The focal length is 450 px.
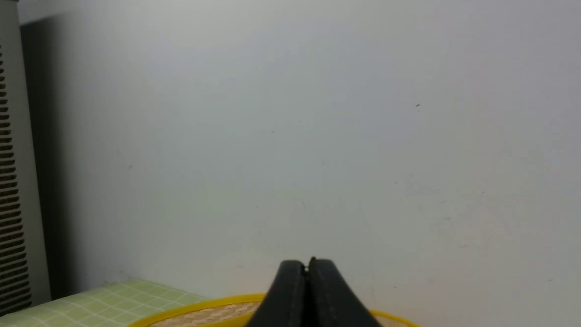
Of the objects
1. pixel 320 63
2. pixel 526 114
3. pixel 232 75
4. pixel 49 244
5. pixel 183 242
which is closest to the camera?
pixel 526 114

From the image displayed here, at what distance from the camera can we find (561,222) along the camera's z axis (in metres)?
0.577

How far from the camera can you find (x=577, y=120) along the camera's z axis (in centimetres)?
55.5

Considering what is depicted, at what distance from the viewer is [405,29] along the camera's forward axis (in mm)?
662

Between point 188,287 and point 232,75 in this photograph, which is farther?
point 188,287

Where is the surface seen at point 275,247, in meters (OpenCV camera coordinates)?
(-0.029, 0.161, 0.854)

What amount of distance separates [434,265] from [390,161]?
173 mm

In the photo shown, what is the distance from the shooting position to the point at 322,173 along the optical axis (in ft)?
2.534

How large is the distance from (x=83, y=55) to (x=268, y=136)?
1.980 feet

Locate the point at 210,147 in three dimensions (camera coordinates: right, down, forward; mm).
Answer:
(-164, -32, 918)

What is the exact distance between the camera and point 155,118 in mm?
1001

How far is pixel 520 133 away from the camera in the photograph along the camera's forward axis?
59.2 centimetres

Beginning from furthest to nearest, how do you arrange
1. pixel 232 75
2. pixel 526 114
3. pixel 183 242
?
pixel 183 242 → pixel 232 75 → pixel 526 114

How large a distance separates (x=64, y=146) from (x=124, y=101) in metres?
0.298

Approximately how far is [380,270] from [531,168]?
0.915 feet

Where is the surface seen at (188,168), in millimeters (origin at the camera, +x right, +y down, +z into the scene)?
(-218, 11, 960)

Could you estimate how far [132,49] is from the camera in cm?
101.9

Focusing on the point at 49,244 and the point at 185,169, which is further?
the point at 49,244

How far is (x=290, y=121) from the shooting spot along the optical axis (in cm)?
79.7

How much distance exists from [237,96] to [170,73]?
19.2 cm

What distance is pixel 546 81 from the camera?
56.9 centimetres

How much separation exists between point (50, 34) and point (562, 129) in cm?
120.3
